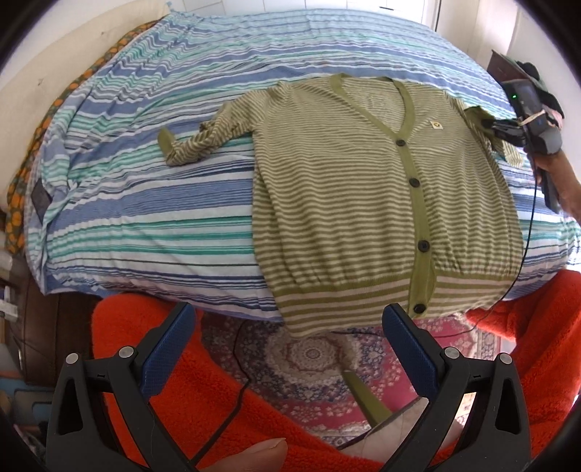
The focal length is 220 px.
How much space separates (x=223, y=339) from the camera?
25.70 inches

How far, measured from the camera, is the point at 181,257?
0.26 meters

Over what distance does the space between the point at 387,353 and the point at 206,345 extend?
58.1cm

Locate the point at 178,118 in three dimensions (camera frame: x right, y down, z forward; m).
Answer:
(-0.241, -0.269, 0.399)

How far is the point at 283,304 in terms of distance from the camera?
25.2cm

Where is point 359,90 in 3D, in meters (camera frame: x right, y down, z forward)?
(0.147, -0.308, 0.370)

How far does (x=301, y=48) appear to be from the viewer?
19.87 inches

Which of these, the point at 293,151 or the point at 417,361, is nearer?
the point at 417,361

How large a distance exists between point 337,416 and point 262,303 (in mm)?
564

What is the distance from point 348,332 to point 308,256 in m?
0.49

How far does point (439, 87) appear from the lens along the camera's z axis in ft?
1.21

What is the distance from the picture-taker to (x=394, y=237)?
233 millimetres

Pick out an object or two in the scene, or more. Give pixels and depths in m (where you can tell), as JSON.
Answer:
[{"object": "orange fleece", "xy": [203, 392]}, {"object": "patterned rug", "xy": [312, 359], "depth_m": 0.605}, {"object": "green-and-cream striped cardigan", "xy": [381, 189], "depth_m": 0.256}]

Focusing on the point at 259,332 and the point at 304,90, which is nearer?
the point at 304,90

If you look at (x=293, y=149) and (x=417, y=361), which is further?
(x=293, y=149)

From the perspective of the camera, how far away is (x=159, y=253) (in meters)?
0.27

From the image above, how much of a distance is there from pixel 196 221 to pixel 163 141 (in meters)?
0.22

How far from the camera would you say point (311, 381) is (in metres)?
0.58
